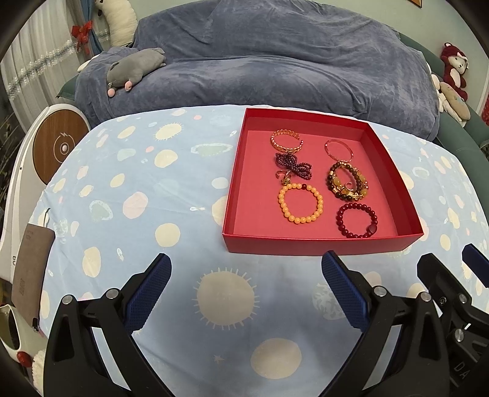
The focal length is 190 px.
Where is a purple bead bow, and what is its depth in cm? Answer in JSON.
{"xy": [287, 160], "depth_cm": 28.2}
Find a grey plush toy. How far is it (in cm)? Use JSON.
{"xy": [124, 73], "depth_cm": 70.2}
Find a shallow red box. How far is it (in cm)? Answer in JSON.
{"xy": [257, 226], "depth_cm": 22.4}
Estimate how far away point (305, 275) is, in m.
0.186
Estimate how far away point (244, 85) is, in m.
0.715
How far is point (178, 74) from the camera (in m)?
0.768
